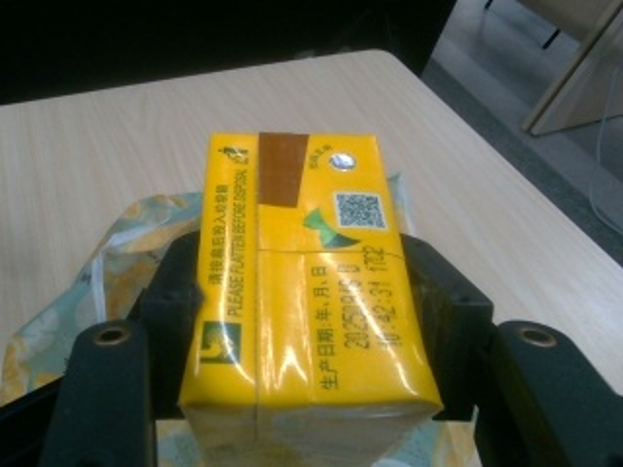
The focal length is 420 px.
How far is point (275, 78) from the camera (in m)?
0.510
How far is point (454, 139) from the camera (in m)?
0.474
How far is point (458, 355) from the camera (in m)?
0.073
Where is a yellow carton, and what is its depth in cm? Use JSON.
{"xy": [310, 390], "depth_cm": 6.9}
